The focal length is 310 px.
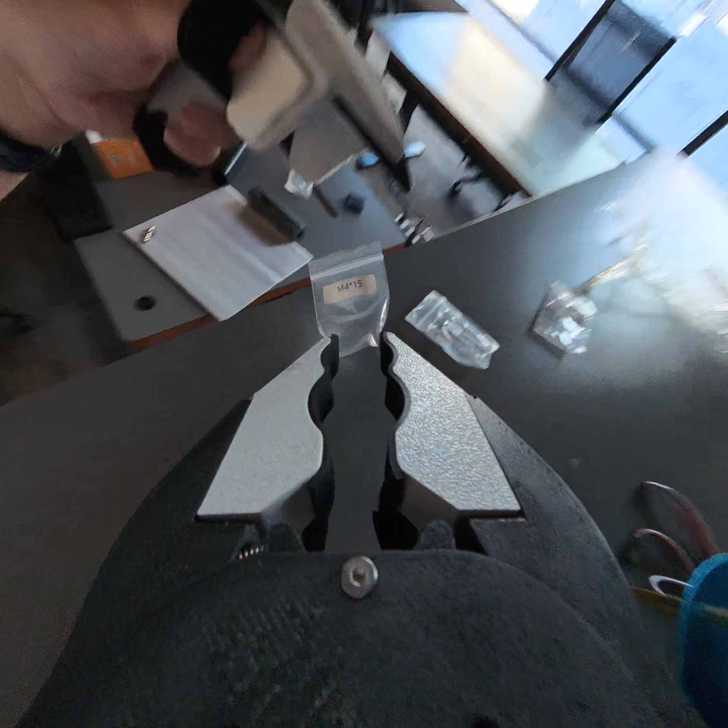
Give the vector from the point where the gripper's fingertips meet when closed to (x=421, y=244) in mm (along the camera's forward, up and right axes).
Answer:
(87, 81, 47)

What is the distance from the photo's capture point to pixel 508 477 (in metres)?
0.071

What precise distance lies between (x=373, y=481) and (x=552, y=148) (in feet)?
6.003

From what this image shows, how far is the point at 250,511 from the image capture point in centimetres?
6.4

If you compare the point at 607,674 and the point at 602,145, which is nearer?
the point at 607,674

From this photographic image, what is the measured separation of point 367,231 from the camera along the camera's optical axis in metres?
0.883

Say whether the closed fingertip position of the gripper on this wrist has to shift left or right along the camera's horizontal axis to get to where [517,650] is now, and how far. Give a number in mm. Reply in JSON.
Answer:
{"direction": "right", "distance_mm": 23}

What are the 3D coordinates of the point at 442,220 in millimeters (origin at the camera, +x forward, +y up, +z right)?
(2054, 965, 527)

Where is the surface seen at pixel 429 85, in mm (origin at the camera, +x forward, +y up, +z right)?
(1342, 1225, 289)

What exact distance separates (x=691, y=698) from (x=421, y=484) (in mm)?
150

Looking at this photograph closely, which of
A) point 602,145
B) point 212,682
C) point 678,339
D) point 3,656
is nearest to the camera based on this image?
point 212,682

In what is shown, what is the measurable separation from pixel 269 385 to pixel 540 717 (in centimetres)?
9.0

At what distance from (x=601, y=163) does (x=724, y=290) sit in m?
1.624

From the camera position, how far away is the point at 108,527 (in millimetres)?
128

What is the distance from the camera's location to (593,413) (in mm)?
216

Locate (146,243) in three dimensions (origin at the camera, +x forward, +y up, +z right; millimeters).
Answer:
(689, 271, -491)

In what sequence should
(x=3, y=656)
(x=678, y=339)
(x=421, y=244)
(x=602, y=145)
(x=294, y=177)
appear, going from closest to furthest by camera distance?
(x=3, y=656) < (x=421, y=244) < (x=678, y=339) < (x=294, y=177) < (x=602, y=145)

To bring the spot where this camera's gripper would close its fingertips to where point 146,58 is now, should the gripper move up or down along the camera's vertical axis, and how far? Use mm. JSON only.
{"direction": "up", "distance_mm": 118}

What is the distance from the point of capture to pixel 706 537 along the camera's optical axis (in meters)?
0.187

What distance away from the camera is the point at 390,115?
0.129m

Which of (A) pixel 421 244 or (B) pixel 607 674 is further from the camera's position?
(A) pixel 421 244

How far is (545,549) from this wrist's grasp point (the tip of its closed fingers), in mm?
113

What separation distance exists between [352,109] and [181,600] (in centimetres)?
16.6

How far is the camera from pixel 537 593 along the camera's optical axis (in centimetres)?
4.8

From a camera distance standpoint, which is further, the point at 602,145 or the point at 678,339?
the point at 602,145

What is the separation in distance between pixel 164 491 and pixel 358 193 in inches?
40.38

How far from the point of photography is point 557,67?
182.1cm
